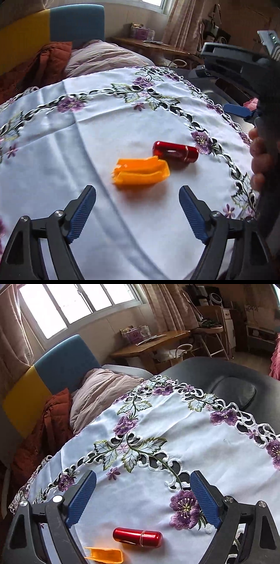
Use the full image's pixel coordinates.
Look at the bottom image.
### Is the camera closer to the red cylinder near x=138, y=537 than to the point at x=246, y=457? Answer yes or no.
Yes.

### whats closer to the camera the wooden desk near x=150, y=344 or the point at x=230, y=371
point at x=230, y=371

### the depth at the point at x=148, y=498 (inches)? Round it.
7

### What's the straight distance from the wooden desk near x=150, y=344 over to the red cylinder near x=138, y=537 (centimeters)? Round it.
93

